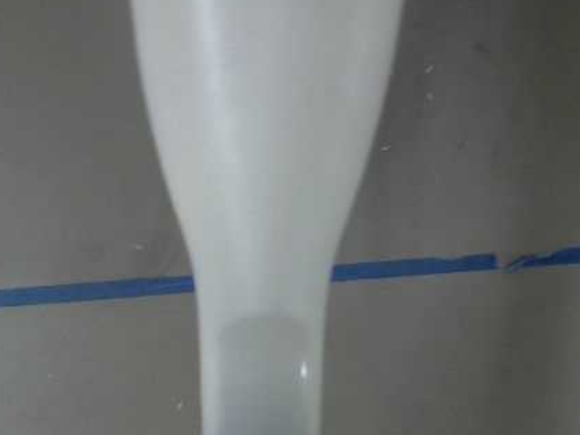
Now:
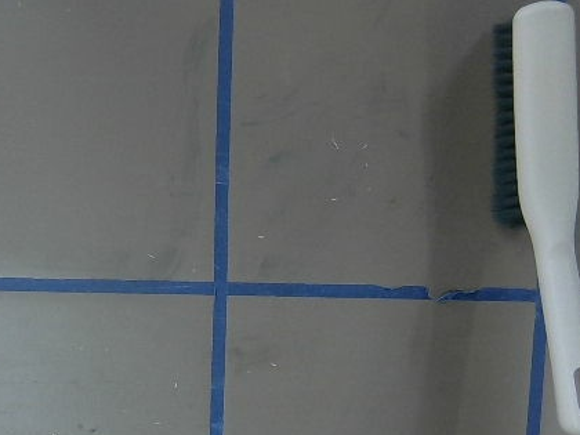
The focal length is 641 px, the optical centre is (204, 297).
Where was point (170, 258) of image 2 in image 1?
[163, 247]
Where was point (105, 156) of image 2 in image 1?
[54, 106]
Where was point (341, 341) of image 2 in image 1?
[388, 331]
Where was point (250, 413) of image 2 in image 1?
hidden
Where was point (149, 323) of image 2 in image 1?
[141, 335]
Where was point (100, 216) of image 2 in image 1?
[56, 196]
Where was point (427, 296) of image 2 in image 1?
[494, 265]
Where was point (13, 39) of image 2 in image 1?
out of view
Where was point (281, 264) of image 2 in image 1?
hidden
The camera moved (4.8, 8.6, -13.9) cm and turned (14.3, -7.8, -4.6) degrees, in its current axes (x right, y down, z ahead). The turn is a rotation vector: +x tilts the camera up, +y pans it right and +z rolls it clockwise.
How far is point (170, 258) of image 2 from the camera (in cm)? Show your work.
Same point in image 1: (163, 247)
Lens distortion: small
Without the rotation = (163, 247) rotated by (-14.3, 7.8, 4.6) degrees = (248, 409)
Shift in y = 409 - 258 = 151 px
Pixels from centre = 409 - 297 = 112 px
Depth = (focal length * move down - pixels from centre * move ahead) / shift = (641 * 8.6 - 112 * (-13.9)) / 151 = (5512.6 - (-1556.8)) / 151 = 7069.4 / 151 = 46.8 cm
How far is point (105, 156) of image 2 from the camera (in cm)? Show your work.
Same point in image 1: (54, 106)
Lens distortion: small
Without the rotation = (54, 106) rotated by (-14.3, 7.8, 4.6) degrees = (157, 266)
Shift in y = 266 - 156 = 110 px
Pixels from centre = 266 - 297 = -31 px
Depth = (focal length * move down - pixels from centre * move ahead) / shift = (641 * 8.6 - (-31) * (-13.9)) / 110 = (5512.6 - 430.9) / 110 = 5081.7 / 110 = 46.2 cm
